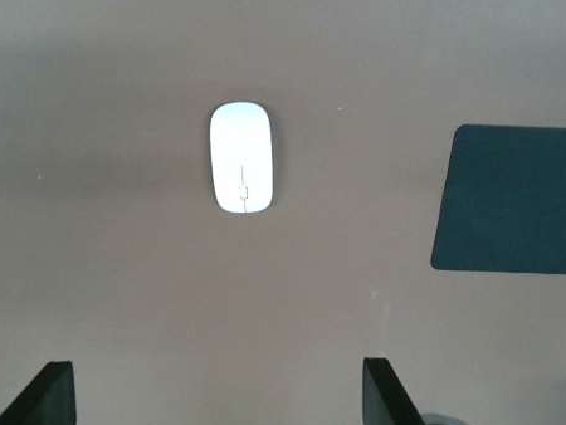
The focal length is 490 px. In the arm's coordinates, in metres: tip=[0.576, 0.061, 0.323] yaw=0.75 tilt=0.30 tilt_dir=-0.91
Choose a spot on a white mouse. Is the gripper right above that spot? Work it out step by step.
White mouse: at (240, 122)
Where the gripper would land: (248, 124)
Gap right in the image ≈ -0.008 m
Gap up in the image ≈ 0.002 m
Image right, in the arm's axes = (cos(yaw), sin(yaw)) = (cos(0.75), sin(0.75)) = (0.732, 0.682)
Image up, in the arm's axes = (-sin(yaw), cos(yaw)) = (-0.682, 0.732)
Move = gap right * image right + gap up * image up = -0.008 * (0.732, 0.682) + 0.002 * (-0.682, 0.732) = (-0.007, -0.004) m
Goal = tip + move = (0.576, 0.061) + (-0.007, -0.004) = (0.569, 0.057) m
Length of the move = sqrt((-0.007)^2 + (-0.004)^2) = 0.008 m
Lined up (within 0.02 m)? 0.008 < 0.02, so yes
